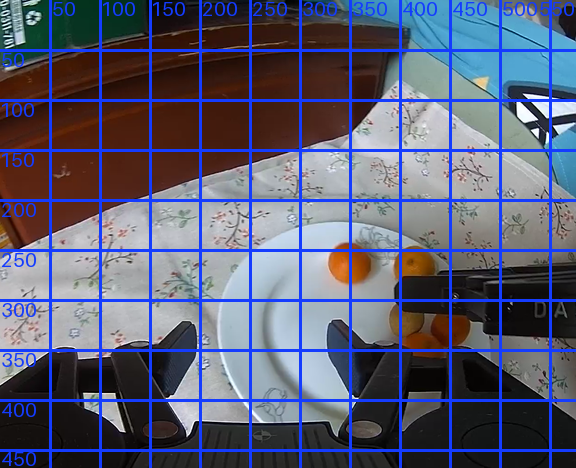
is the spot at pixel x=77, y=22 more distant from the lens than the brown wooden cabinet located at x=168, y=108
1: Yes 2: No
2: No
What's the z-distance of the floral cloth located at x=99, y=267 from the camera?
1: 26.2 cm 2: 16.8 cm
1: 26.2 cm
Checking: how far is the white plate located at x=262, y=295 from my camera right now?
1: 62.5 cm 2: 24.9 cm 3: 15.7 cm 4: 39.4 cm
2: 24.9 cm
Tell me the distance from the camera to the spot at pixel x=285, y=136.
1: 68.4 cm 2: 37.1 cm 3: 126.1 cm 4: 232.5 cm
2: 37.1 cm
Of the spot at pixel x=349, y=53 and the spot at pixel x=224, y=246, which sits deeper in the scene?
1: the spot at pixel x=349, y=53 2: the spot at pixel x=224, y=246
1: the spot at pixel x=349, y=53
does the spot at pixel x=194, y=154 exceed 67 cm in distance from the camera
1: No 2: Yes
1: No
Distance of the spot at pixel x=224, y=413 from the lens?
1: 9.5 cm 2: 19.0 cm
2: 19.0 cm
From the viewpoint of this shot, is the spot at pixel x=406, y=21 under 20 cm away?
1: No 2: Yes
1: No
